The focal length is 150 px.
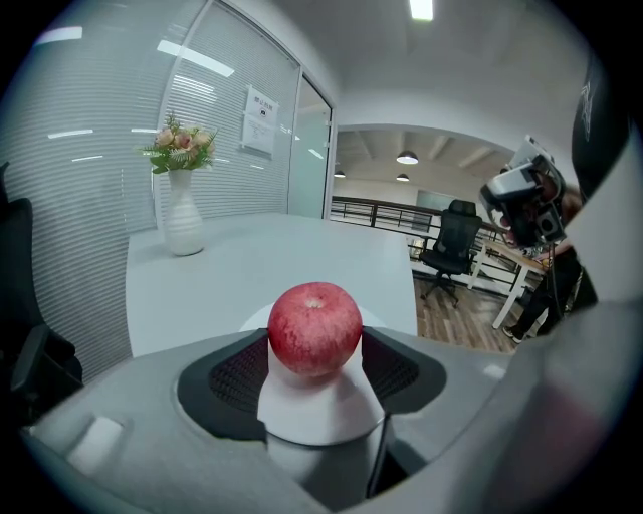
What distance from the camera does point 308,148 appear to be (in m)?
1.581

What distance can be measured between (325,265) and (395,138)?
5055 mm

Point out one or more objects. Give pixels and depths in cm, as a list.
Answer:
- plate [253,318]: 14.7 cm
- apple [313,330]: 8.1 cm

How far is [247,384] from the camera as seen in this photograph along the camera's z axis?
6.2 centimetres

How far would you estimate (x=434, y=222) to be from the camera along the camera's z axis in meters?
2.084

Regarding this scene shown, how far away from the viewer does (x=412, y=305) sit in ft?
0.662

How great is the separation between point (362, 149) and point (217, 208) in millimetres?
4918

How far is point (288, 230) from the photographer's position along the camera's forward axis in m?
0.620

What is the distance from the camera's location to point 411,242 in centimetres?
225.6

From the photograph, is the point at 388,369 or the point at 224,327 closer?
the point at 388,369

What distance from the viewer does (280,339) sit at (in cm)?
8.2

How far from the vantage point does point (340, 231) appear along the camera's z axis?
684mm

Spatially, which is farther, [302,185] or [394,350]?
[302,185]

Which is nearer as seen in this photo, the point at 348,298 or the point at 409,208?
the point at 348,298

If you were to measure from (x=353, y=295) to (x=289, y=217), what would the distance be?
2.917ft

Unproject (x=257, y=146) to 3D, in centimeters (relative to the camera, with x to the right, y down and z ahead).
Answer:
(-47.5, -82.0, 95.1)

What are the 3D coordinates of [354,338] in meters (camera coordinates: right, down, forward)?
(0.021, 0.053, 0.087)

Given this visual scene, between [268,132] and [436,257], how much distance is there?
6.972 feet
